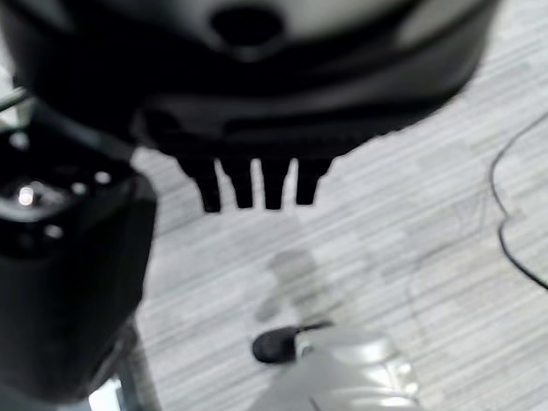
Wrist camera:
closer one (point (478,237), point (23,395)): point (23,395)
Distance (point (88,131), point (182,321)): 637 millimeters
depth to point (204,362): 580 millimeters
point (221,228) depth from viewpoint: 651 millimeters
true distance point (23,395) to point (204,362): 589 millimeters
